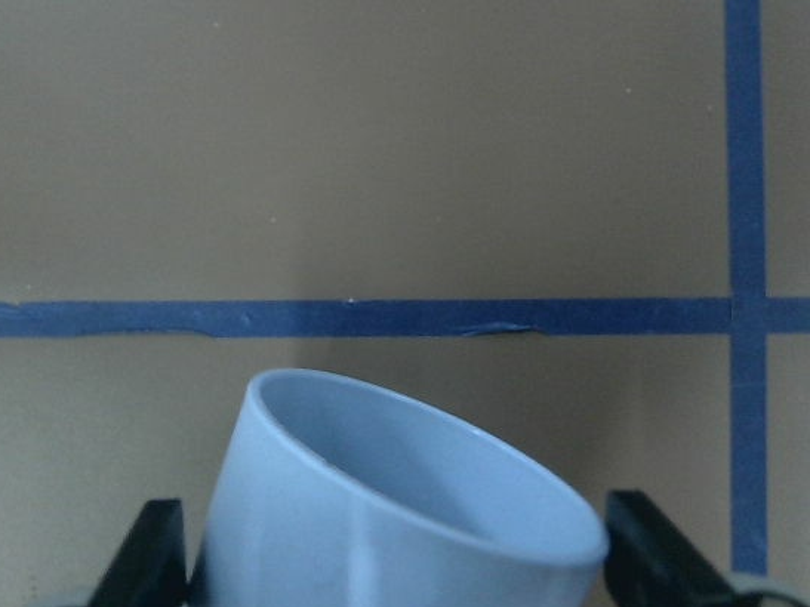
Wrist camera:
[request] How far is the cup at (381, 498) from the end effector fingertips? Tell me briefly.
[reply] Around 4.3 centimeters, I'd say.
